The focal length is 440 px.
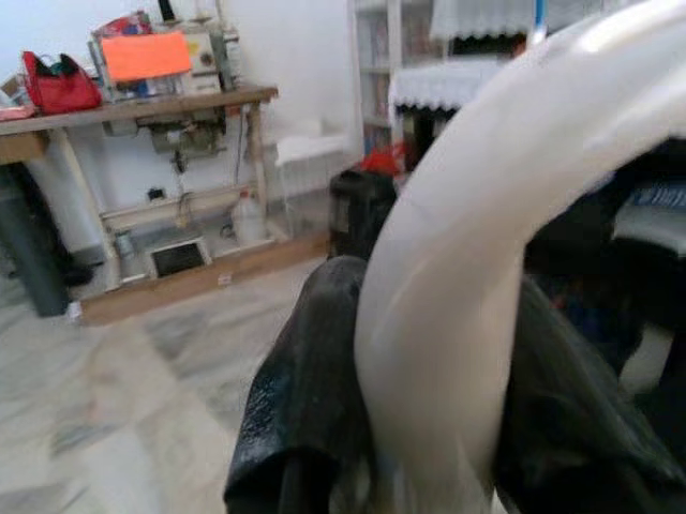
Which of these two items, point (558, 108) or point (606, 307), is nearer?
point (558, 108)

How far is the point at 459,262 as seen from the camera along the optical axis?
2.79 inches

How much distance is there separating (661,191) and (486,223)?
42.04 inches

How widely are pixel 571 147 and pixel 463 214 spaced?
0.02 metres

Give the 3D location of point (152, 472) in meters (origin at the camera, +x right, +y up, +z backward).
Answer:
(-0.420, -0.493, -0.962)

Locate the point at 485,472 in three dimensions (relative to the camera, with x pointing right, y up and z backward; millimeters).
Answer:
(21, -32, -63)

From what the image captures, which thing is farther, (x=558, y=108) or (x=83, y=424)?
(x=83, y=424)

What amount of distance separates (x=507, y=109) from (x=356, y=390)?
49 mm

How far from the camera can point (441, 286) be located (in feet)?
0.22

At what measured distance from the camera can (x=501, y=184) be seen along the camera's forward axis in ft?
0.23

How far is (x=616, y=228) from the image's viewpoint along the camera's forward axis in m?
0.89

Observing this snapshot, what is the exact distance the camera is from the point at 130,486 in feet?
3.08

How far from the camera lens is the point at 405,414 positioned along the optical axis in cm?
5.9

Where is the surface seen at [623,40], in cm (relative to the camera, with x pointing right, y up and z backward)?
(4.1, 3.1, -6.3)

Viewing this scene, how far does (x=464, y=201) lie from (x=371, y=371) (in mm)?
31

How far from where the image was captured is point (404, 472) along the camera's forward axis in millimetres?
62

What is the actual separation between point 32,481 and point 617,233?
136.7 centimetres

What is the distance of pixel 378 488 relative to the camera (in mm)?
65

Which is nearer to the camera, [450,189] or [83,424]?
[450,189]

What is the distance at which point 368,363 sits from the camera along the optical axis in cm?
6.1
